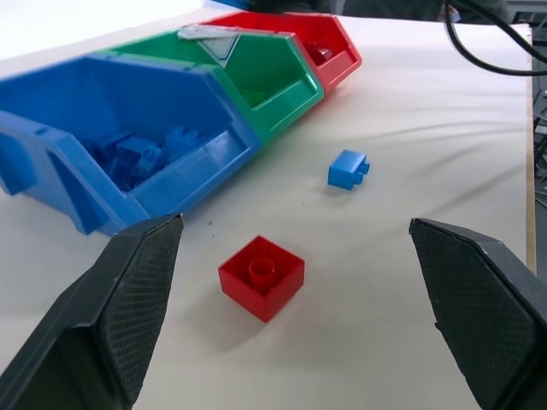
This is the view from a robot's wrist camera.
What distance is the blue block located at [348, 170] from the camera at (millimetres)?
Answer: around 247 millimetres
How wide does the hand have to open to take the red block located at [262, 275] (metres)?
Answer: around 0.036 metres
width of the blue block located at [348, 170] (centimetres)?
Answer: around 2.7 centimetres
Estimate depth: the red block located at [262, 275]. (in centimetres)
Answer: around 17.5 centimetres
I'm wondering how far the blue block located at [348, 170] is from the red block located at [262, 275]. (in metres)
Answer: around 0.113 metres
